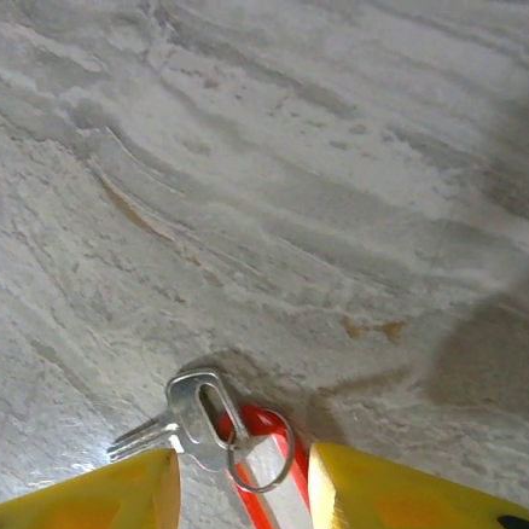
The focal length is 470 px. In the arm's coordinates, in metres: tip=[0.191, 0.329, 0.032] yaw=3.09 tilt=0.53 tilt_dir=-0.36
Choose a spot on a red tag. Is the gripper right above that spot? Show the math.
Red tag: at (277, 513)
Going straight down, the gripper lands at: (277, 430)
Gap right in the picture ~ -0.001 m
Gap up in the picture ~ -0.025 m
Picture right, in the arm's axes = (cos(yaw), sin(yaw)) = (cos(3.09), sin(3.09)) = (-0.999, 0.052)
Picture up, in the arm's axes = (-sin(yaw), cos(yaw)) = (-0.052, -0.999)
Move = gap right * picture right + gap up * picture up = -0.001 * (-0.999, 0.052) + (-0.025) * (-0.052, -0.999) = (0.002, 0.025) m
Goal = tip + move = (0.191, 0.329) + (0.002, 0.025) = (0.193, 0.354) m
Length of the move = sqrt(0.002**2 + 0.025**2) = 0.025 m
Lined up (within 0.02 m)? 0.025 >= 0.02, so no
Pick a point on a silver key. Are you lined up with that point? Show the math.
Silver key: at (193, 417)
Going straight down, the gripper lands at: (277, 430)
Gap right in the picture ~ -0.023 m
Gap up in the picture ~ -0.003 m
Picture right, in the arm's axes = (cos(yaw), sin(yaw)) = (cos(3.09), sin(3.09)) = (-0.999, 0.052)
Picture up, in the arm's axes = (-sin(yaw), cos(yaw)) = (-0.052, -0.999)
Move = gap right * picture right + gap up * picture up = -0.023 * (-0.999, 0.052) + (-0.003) * (-0.052, -0.999) = (0.023, 0.002) m
Goal = tip + move = (0.191, 0.329) + (0.023, 0.002) = (0.214, 0.331) m
Length of the move = sqrt(0.023**2 + 0.002**2) = 0.023 m
Lined up (within 0.02 m)? 0.023 >= 0.02, so no
